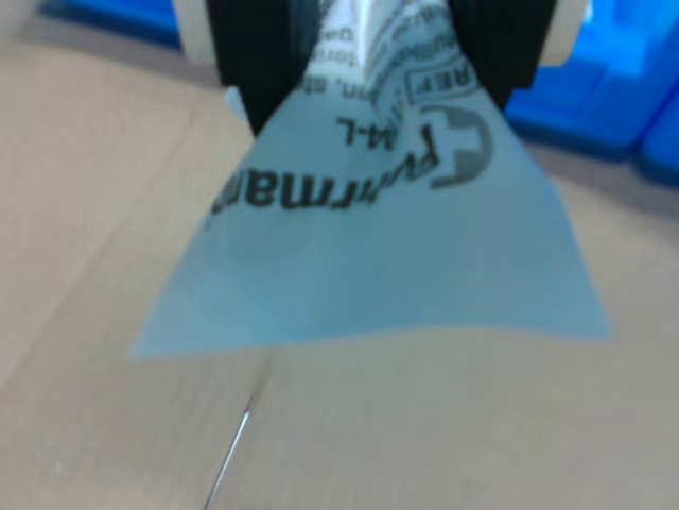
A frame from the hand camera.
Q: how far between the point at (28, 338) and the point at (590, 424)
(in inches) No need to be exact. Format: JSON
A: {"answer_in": 8}
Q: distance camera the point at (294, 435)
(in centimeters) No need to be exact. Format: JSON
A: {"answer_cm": 21}
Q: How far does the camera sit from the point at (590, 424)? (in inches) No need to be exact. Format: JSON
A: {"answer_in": 9}
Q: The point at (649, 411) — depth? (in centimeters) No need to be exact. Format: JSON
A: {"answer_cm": 23}
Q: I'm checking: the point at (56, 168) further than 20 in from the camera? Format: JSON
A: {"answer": false}
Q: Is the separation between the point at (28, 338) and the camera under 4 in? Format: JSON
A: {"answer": false}
